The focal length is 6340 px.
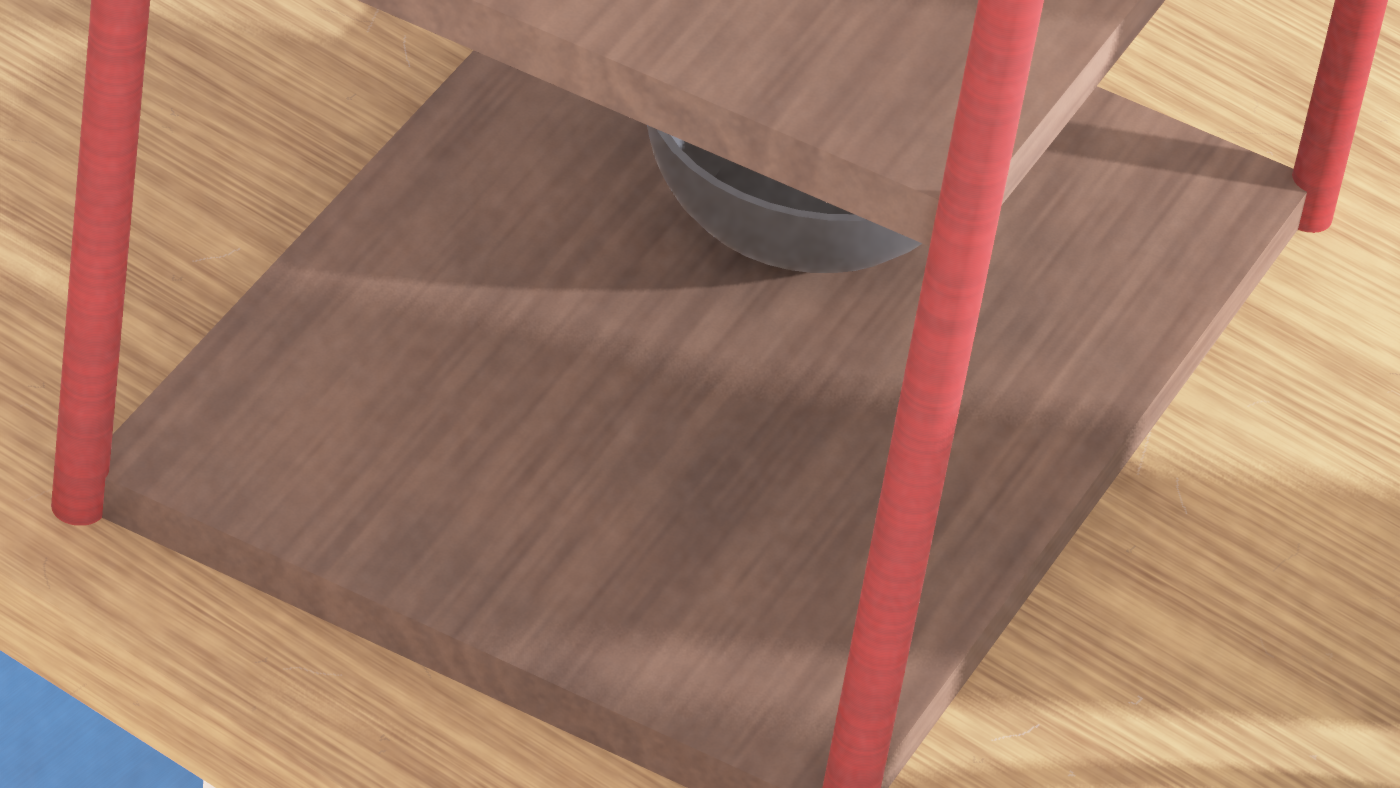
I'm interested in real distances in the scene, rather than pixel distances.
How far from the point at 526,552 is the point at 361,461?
59mm

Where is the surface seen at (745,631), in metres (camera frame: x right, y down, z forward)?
(0.013, 0.068, 1.818)

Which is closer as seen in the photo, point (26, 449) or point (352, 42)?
point (26, 449)

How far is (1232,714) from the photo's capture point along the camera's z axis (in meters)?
1.840

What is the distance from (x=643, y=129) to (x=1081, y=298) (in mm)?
149

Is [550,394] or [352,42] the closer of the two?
[550,394]

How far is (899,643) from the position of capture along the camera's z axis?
5.617 ft

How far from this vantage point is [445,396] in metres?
1.876

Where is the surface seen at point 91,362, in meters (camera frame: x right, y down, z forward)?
(-0.172, -0.009, 1.796)

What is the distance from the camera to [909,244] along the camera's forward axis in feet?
6.276

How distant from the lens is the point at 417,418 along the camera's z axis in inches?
73.52

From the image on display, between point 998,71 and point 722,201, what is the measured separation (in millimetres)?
327

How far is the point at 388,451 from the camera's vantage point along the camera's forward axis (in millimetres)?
1855

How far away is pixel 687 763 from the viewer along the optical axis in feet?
5.855

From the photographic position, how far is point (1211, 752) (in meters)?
1.828

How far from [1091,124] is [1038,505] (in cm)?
18.3

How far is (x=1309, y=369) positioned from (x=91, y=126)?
1.386 feet

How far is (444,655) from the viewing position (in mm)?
1807

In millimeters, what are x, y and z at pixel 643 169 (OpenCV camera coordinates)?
(-18, -70, 1966)

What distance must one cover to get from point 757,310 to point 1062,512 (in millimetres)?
119

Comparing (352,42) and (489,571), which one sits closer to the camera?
(489,571)
